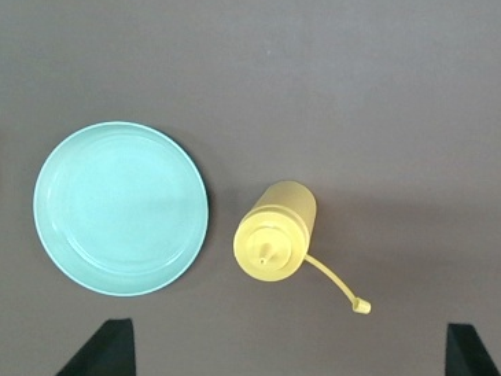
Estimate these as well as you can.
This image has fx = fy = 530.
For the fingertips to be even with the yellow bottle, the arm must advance 27.3 centimetres.
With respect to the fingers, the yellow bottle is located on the left.
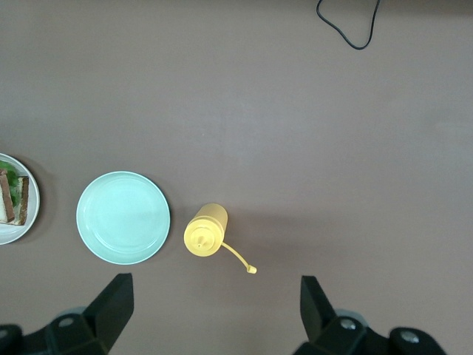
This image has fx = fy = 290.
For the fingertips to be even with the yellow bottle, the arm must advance 27.9 centimetres.
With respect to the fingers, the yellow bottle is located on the left.
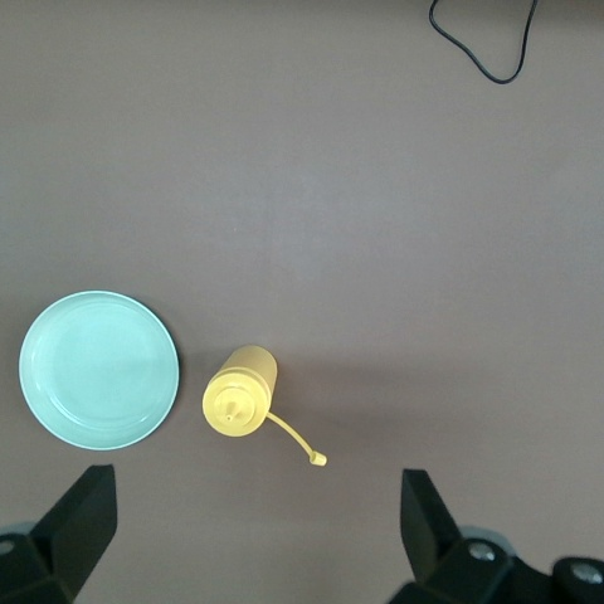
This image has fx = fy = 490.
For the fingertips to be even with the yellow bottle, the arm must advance 27.8 centimetres.
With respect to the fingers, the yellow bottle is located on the left.
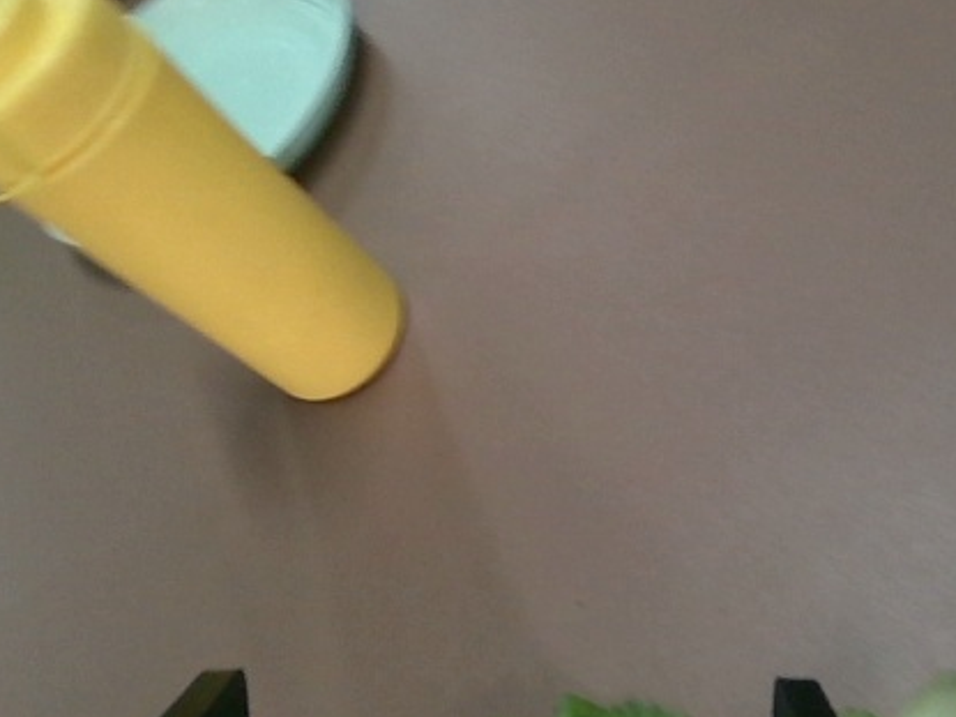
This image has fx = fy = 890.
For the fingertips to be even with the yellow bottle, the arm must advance 7.6 centimetres.
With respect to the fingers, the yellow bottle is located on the left.
